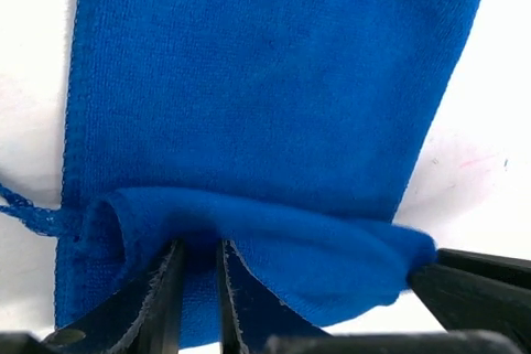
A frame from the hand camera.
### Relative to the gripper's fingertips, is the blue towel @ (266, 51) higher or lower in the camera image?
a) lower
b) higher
b

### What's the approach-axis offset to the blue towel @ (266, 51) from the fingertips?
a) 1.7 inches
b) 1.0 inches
a

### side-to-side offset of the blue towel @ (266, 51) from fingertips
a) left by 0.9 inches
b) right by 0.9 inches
b

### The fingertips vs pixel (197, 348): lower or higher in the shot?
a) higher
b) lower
a

